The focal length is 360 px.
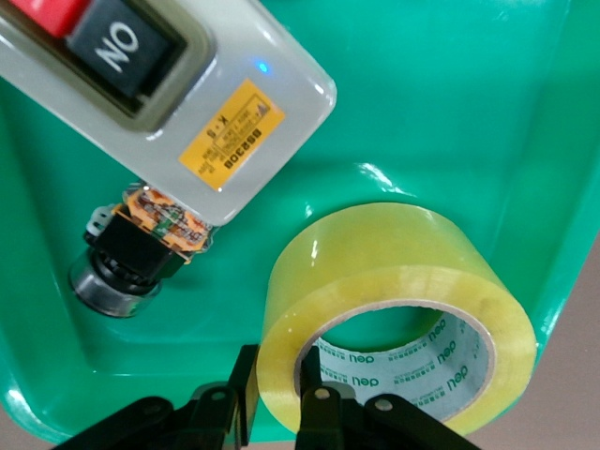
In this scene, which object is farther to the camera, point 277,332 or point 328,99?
point 277,332

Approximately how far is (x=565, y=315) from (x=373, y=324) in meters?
0.114

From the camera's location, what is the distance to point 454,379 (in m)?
0.160

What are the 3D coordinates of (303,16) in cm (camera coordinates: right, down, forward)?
(0.0, -7.6, 13.0)

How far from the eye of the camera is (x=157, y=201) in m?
0.130

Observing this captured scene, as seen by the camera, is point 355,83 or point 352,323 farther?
point 352,323

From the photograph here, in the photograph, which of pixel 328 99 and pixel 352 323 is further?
pixel 352 323

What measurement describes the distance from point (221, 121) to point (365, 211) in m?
0.075

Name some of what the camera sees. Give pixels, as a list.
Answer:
- roll (393,308)

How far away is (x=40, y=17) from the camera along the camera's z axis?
0.269 feet

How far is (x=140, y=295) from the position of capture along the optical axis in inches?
5.74

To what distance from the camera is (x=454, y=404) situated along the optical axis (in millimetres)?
154

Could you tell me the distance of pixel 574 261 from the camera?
6.06 inches

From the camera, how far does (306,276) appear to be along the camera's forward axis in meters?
0.134

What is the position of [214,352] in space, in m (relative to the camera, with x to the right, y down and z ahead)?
(-0.049, 0.068, 0.201)

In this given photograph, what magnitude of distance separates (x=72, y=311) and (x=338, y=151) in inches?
6.03

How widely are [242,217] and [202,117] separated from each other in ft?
0.239

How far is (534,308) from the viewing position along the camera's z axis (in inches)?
6.65
